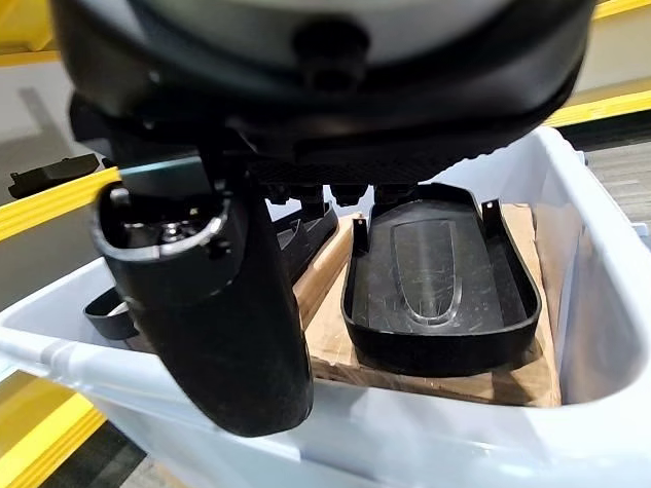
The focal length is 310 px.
The scene depth at the spot at x=457, y=434 is 0.098 m.
Between the spot at x=196, y=418 and the spot at x=221, y=337, the one lying at greater depth is the spot at x=196, y=418.
The z-distance from the camera to the spot at x=434, y=164 is 0.073 m.
From the lens, the spot at x=455, y=470 is about 0.096 m away.
The spot at x=645, y=389 is at a depth of 0.092 m.
The camera is separated from the spot at x=411, y=423 by 0.099 m.
